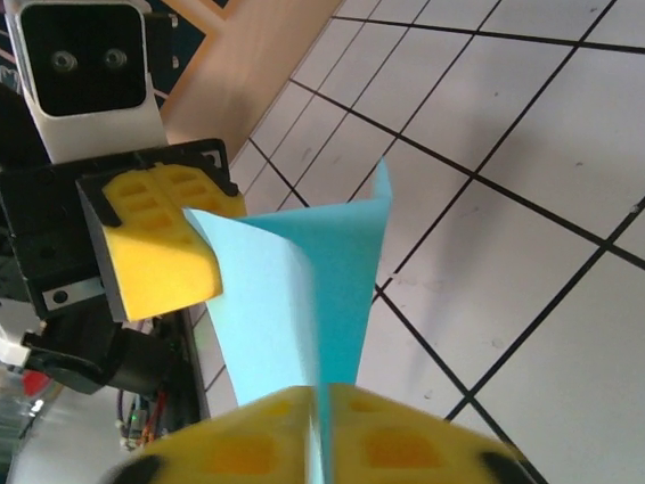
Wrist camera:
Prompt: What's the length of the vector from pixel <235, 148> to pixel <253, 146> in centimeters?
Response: 7.9 centimeters

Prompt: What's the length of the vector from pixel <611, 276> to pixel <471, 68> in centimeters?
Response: 20.3 centimeters

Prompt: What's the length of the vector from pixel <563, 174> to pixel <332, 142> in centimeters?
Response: 25.0 centimeters

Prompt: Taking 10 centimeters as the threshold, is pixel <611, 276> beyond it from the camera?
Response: yes

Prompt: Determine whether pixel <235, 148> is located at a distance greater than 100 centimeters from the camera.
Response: no

